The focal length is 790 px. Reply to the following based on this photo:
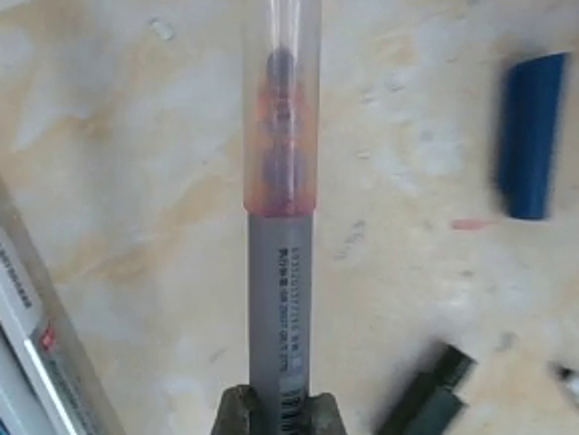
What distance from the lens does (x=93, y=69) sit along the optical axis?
18.8 cm

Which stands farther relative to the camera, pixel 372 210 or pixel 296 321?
pixel 372 210

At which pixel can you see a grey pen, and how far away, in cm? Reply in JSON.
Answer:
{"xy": [278, 315], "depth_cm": 13.2}

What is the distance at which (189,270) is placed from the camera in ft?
0.647

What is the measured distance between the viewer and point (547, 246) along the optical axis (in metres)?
0.215

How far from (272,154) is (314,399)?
1.74 inches

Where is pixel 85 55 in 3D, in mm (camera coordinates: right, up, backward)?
(-47, 37, -188)

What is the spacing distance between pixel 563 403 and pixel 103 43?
15.8 cm

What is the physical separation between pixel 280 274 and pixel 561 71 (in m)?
0.108

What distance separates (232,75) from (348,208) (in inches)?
1.73

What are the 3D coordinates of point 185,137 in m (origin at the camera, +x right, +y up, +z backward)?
(-0.025, 0.019, -0.194)

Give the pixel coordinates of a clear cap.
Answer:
(284,93)

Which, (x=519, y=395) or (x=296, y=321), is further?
(x=519, y=395)

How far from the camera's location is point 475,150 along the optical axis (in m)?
0.208

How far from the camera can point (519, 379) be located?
218 millimetres

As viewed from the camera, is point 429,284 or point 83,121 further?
point 429,284

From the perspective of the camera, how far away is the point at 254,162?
0.415 feet

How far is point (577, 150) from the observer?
0.702ft

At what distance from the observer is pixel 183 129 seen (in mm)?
194
